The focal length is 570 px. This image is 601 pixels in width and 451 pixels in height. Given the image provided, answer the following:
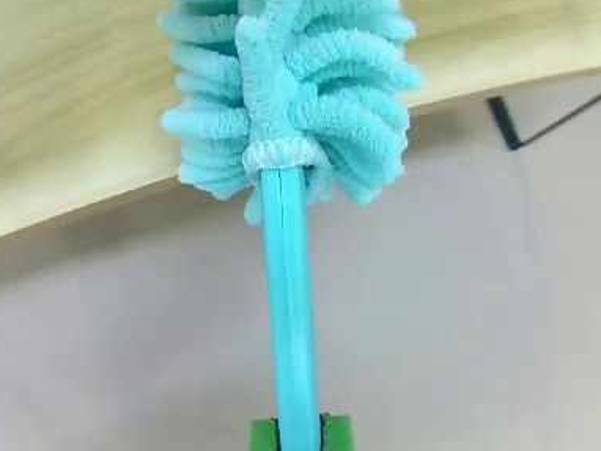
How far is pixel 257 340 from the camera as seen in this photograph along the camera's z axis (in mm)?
344

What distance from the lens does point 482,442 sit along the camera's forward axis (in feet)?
1.152

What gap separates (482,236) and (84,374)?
0.274 metres

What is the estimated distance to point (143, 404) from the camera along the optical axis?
32.8 cm

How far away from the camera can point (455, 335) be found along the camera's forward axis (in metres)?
0.361

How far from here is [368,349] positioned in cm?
35.2

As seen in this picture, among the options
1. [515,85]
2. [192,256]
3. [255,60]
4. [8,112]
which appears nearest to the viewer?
[255,60]

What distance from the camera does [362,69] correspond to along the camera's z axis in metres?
0.135

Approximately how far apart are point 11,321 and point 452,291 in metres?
0.285

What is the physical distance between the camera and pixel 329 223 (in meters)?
0.362

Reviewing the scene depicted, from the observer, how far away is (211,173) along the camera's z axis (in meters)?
0.147

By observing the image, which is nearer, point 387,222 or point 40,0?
point 40,0

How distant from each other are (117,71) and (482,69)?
13.8cm

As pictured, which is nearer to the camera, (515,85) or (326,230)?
(515,85)

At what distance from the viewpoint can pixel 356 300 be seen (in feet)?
1.168

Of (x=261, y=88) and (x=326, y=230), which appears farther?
(x=326, y=230)

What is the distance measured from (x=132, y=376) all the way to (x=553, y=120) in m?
0.346

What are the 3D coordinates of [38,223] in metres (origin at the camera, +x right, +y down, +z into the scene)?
(-0.089, -0.002, 0.183)

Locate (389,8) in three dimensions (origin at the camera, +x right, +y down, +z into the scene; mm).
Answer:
(23, -56, 139)

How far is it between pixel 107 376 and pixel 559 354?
0.998 feet

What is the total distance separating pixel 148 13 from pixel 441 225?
241mm

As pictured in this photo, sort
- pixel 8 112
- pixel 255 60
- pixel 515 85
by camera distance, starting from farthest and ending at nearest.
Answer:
pixel 515 85 → pixel 8 112 → pixel 255 60

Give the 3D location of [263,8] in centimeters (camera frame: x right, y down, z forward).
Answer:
(-0.8, -5.2, 13.0)
